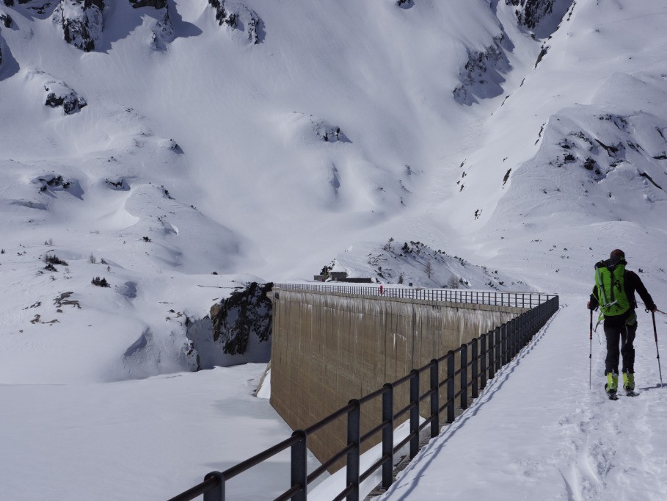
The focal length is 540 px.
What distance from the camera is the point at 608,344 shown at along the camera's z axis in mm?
8232

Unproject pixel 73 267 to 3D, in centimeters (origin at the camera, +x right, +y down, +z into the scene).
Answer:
(-2249, 144, 4777)

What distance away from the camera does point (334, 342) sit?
2785cm

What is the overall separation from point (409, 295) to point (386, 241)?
39.3 m

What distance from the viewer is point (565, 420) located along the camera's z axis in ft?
24.3

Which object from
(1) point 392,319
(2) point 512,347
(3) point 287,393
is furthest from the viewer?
(3) point 287,393

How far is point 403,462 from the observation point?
6889mm

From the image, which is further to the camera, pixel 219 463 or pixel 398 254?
pixel 398 254

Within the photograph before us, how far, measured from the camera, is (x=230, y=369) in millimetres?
43247

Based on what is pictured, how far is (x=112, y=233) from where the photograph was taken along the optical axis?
75222mm

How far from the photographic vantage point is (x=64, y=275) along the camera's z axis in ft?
148

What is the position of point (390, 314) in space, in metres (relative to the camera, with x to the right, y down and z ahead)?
(2.37, 2.69, 22.76)

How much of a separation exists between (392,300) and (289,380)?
13282 millimetres

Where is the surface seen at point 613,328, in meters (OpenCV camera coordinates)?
(4.30, 1.19, 8.24)

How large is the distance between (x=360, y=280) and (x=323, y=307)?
80.5ft

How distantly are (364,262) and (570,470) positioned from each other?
56.6m

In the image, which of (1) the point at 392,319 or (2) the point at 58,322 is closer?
(1) the point at 392,319

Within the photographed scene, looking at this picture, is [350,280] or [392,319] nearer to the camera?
[392,319]

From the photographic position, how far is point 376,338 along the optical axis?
23.7 metres

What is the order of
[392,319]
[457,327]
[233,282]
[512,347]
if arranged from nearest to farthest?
1. [512,347]
2. [457,327]
3. [392,319]
4. [233,282]

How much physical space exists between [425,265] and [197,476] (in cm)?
4527

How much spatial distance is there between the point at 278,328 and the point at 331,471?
17743 millimetres

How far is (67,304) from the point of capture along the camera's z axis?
39492 mm
